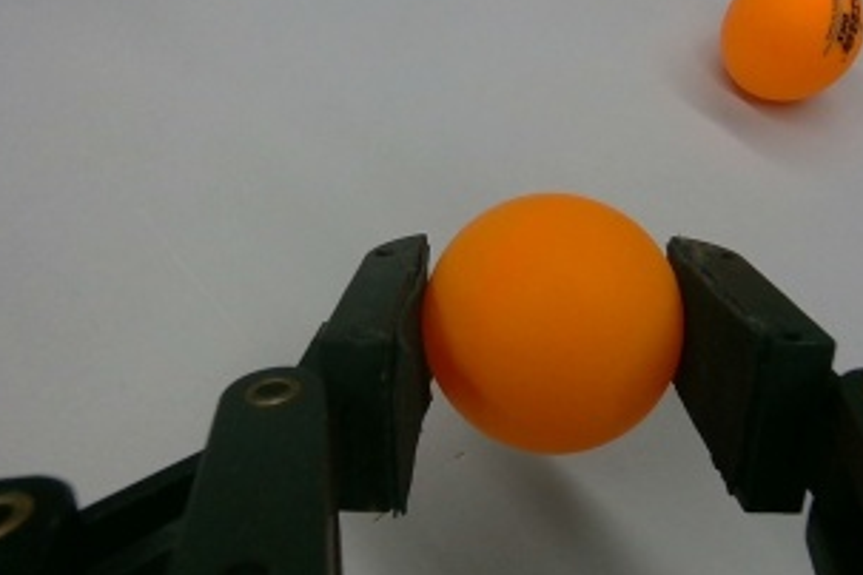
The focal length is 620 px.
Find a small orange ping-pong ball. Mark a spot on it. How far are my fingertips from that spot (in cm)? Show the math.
Where the fingertips would meet: at (546, 285), depth ≈ 11.2 cm
Small orange ping-pong ball: at (551, 300), depth ≈ 7.4 cm
Forward = object depth − fingertip depth = 7.4 − 11.2 = -3.8 cm
Right of the fingertips ≈ -0.2 cm
Down from the fingertips ≈ -0.1 cm
Total distance = √(forward² + right² + down²) = √((-3.8)² + (-0.2)² + (-0.1)²) = 3.8 cm
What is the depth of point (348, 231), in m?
0.16
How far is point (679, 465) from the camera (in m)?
0.14
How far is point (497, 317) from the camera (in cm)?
7.5
